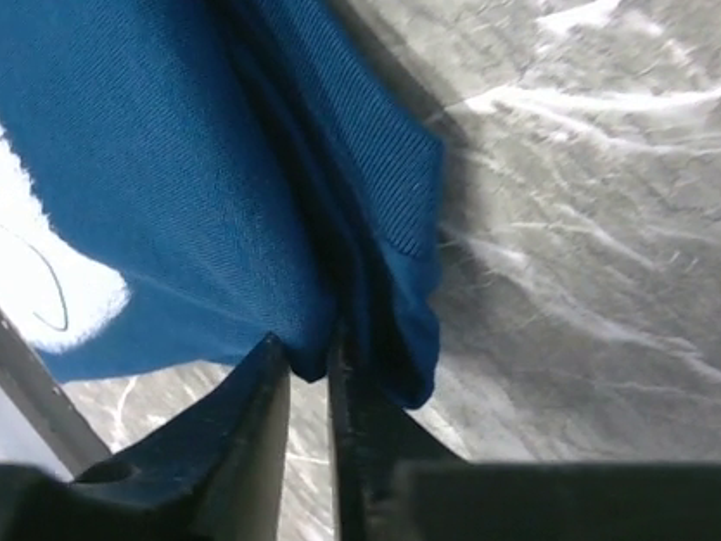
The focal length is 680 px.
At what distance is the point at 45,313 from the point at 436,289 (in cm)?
13.9

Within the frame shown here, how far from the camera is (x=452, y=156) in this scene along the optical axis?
0.130 metres

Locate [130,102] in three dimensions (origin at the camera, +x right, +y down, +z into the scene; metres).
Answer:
(-0.047, -0.034, 0.135)

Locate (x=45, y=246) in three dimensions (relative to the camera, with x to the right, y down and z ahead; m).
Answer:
(-0.090, -0.007, 0.190)

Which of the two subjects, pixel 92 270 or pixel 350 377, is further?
pixel 92 270

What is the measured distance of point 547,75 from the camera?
10.9 cm

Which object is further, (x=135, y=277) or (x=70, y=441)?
(x=70, y=441)

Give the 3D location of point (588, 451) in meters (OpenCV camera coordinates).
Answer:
(0.049, 0.039, 0.150)

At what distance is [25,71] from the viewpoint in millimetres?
152

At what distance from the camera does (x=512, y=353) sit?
14.8cm

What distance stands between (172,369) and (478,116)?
0.196m

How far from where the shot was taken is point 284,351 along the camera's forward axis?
0.455 feet

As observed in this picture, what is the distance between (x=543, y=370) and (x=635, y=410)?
19 millimetres

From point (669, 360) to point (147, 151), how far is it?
0.356ft

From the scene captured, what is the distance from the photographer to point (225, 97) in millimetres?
131

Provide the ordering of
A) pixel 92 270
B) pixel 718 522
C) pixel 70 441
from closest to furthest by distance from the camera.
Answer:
pixel 718 522
pixel 92 270
pixel 70 441

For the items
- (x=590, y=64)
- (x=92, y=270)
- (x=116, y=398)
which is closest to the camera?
(x=590, y=64)

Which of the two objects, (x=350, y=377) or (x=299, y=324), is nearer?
(x=350, y=377)

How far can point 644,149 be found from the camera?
10.6cm

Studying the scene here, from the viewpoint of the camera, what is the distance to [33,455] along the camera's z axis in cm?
57.1

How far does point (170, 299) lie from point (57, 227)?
3.8 cm

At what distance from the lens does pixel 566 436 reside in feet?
0.498

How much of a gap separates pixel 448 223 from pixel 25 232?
12.6 cm
